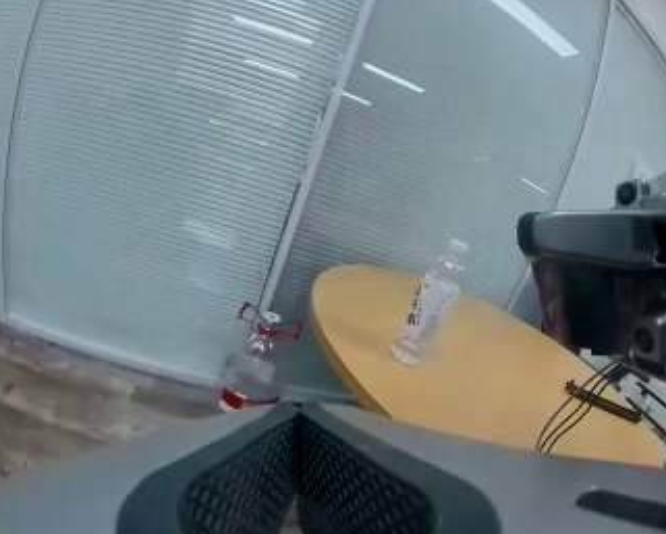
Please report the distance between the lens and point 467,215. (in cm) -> 119 cm
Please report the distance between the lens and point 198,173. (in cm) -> 95 cm
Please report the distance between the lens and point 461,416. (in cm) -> 46 cm
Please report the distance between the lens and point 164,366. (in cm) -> 119 cm
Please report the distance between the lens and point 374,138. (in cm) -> 101 cm
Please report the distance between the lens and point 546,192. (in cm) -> 122 cm
